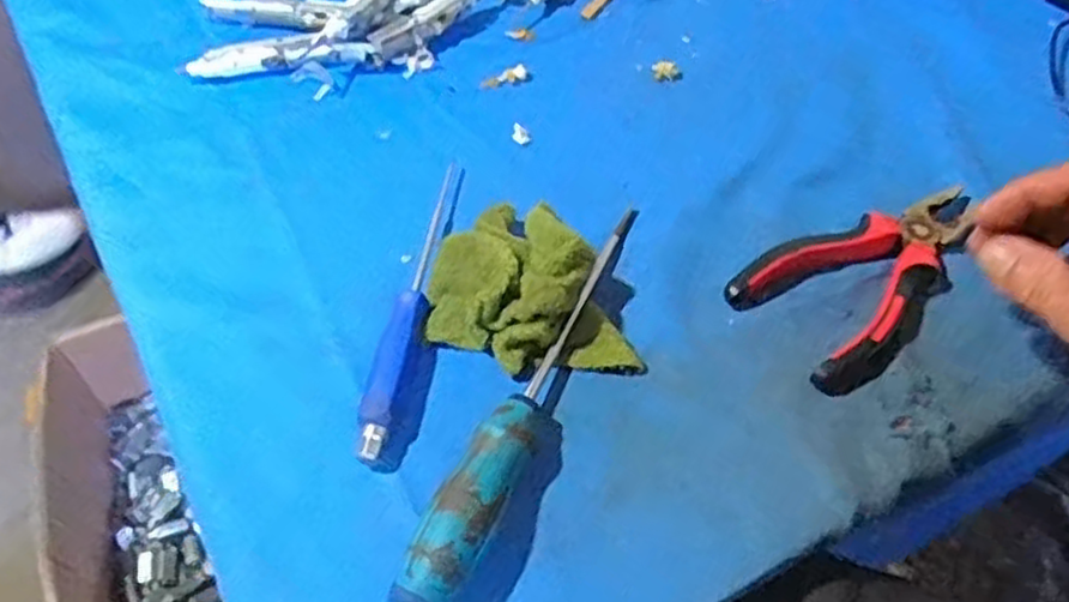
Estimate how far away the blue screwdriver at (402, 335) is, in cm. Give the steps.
Opposite edges: (458, 167), (372, 470)
Real size across the line of sight: about 16.1 cm
Size in pixels = sqrt((458 - 372)^2 + (470 - 167)^2) = 315 px
Focal length: about 870 px
Distance = focal length * real size / size in pixels = 870 * 16.1 / 315 = 44.5 cm
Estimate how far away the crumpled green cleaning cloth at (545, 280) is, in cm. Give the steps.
Opposite edges: (425, 337), (626, 337)
Real size across the line of sight: about 10.0 cm
Size in pixels = 626 - 425 = 201 px
Distance = focal length * real size / size in pixels = 870 * 10.0 / 201 = 43.3 cm
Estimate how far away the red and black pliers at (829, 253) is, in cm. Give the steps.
Opposite edges: (972, 213), (810, 377)
Real size across the line of sight: about 12.0 cm
Size in pixels = sqrt((972 - 810)^2 + (377 - 213)^2) = 231 px
Distance = focal length * real size / size in pixels = 870 * 12.0 / 231 = 45.2 cm
